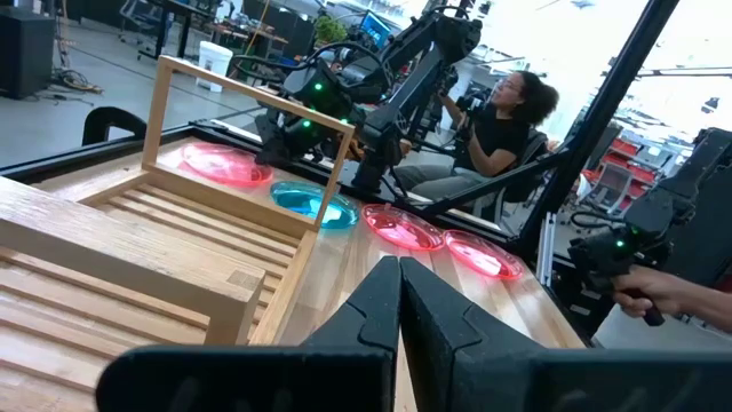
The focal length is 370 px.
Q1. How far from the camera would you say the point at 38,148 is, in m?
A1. 2.150

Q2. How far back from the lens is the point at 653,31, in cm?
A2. 64.1

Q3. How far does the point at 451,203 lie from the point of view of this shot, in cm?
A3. 76.8

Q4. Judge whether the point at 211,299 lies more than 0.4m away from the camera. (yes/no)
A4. no

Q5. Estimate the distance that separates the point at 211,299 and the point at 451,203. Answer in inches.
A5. 25.1

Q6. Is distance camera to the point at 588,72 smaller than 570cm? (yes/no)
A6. yes

